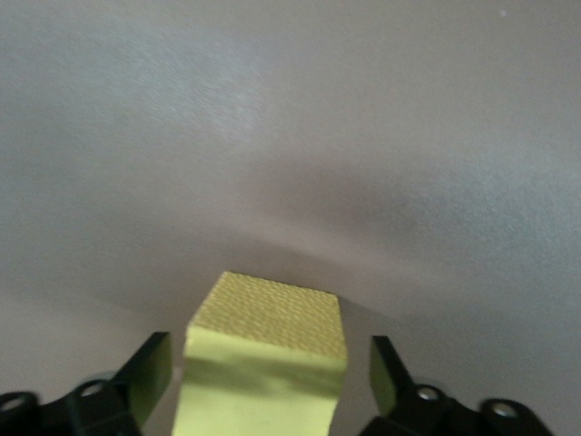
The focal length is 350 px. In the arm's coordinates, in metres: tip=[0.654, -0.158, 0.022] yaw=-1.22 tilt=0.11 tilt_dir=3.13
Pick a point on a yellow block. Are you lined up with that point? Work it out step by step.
Yellow block: pixel (265, 351)
Spot straight below the gripper: (271, 354)
Gap right in the image ≈ 0.002 m
Gap up in the image ≈ 0.022 m
Image right, in the arm's axes = (cos(yaw), sin(yaw)) = (cos(-1.22), sin(-1.22)) = (0.344, -0.939)
Image up, in the arm's axes = (-sin(yaw), cos(yaw)) = (0.939, 0.344)
Move = gap right × image right + gap up × image up = 0.002 × (0.344, -0.939) + 0.022 × (0.939, 0.344) = (0.021, 0.006) m
New position = tip + move = (0.654, -0.158) + (0.021, 0.006) = (0.675, -0.152) m
Distance to move = √(0.021² + 0.006²) = 0.022 m
Lined up (within 0.02 m)? 0.022 ≥ 0.02, so no
